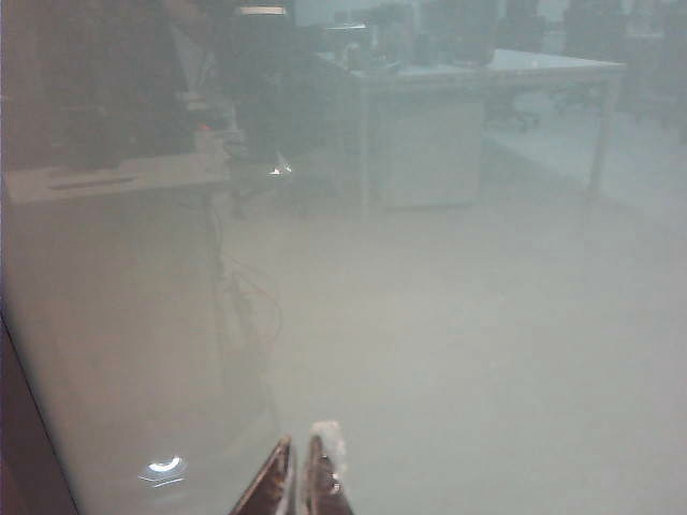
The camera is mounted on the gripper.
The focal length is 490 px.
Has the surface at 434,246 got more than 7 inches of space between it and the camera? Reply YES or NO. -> YES
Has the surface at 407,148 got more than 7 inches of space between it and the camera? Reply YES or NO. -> YES
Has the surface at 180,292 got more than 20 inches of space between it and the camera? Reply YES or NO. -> NO
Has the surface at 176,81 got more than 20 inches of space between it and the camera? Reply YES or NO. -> NO
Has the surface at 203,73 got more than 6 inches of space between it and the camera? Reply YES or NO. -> YES
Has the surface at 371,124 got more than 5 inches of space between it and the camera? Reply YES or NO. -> YES
